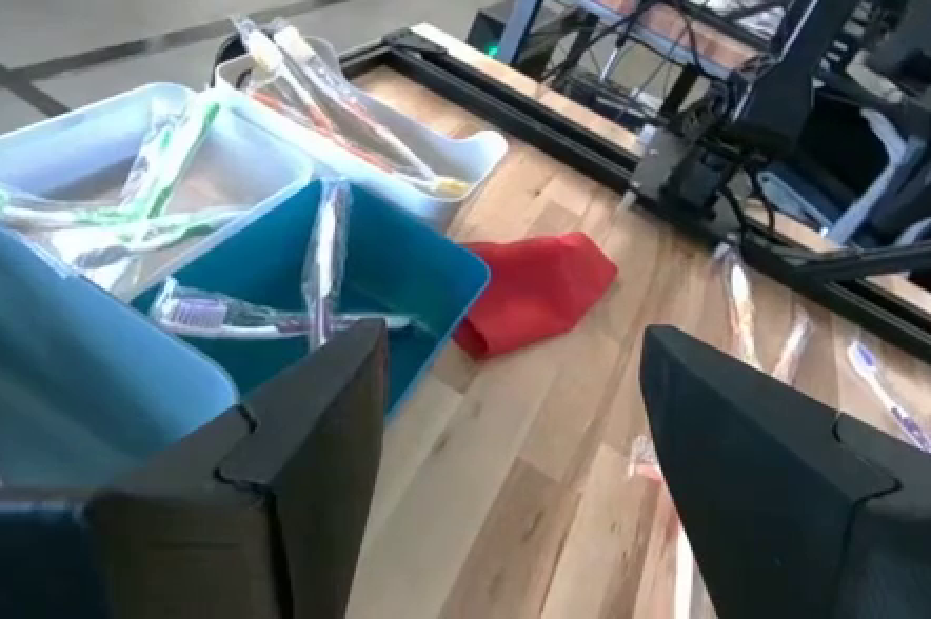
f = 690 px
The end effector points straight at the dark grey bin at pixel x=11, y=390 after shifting 217 millimeters to the left and 115 millimeters down.
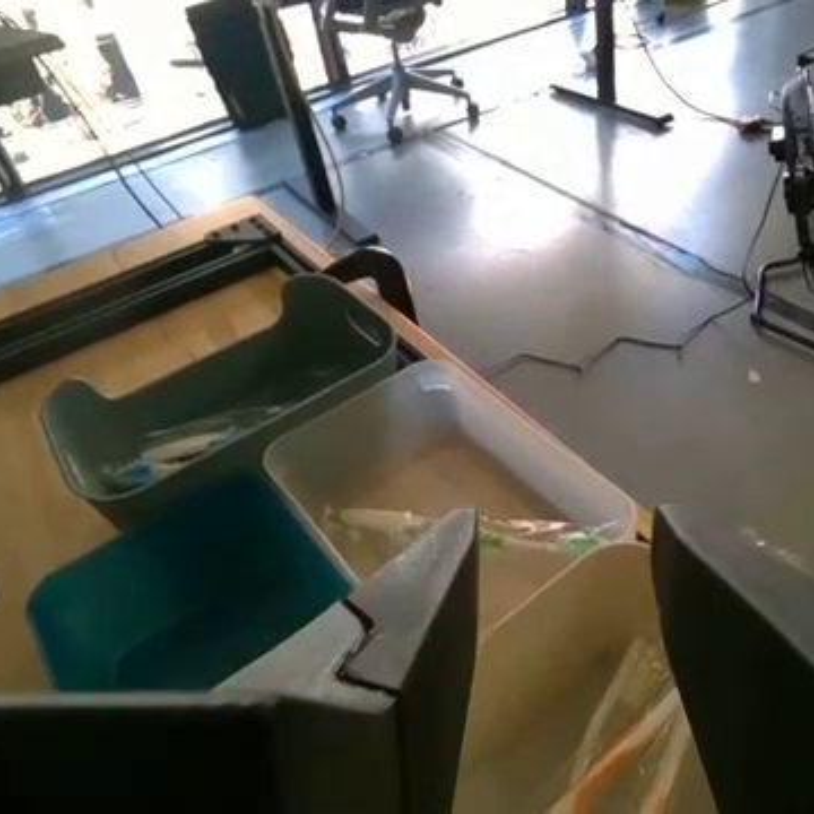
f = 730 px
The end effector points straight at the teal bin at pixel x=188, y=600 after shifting 194 millimeters to the left and 196 millimeters down.
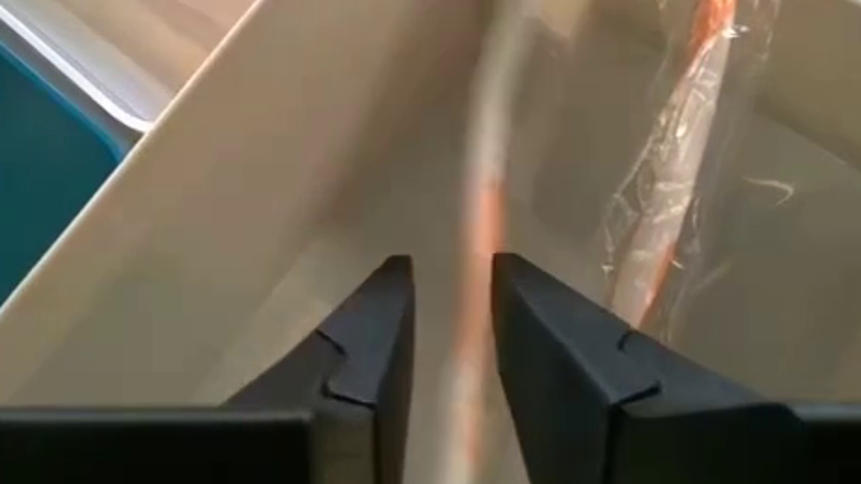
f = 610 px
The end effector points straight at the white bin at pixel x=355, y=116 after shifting 22 millimeters to the left and 18 millimeters up.
